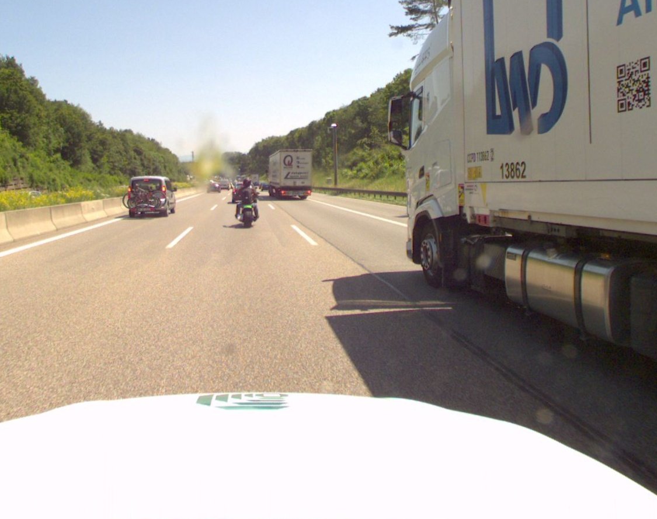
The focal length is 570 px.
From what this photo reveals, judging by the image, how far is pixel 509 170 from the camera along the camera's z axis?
18.8ft

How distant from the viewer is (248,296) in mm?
7514

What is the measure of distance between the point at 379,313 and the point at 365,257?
187 inches

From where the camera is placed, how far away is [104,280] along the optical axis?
8.62 metres

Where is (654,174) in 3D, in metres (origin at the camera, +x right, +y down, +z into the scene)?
(1.97, -0.55, 3.87)

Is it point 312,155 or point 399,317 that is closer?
point 399,317

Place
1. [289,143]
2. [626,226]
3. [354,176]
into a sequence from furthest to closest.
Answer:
[354,176]
[289,143]
[626,226]

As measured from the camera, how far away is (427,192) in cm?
820

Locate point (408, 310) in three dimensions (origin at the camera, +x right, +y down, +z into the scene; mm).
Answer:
(841, 546, 6934)

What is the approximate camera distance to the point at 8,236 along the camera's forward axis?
13745mm

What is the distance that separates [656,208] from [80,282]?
7.44 meters

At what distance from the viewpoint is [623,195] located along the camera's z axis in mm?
4174

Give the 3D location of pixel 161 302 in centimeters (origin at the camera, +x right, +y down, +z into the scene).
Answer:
(-221, 54, 723)

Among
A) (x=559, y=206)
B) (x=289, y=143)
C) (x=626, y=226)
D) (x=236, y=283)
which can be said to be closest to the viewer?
(x=626, y=226)

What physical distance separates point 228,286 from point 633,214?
17.9 feet

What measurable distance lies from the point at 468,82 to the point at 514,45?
3.98 ft

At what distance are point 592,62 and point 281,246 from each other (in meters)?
9.79

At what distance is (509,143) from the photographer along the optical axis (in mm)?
5673

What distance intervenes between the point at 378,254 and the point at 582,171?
748cm

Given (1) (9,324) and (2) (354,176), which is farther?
(2) (354,176)

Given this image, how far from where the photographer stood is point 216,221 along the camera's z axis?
21.6 meters

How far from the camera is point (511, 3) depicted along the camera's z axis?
5.41 meters

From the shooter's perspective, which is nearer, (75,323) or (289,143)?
(75,323)
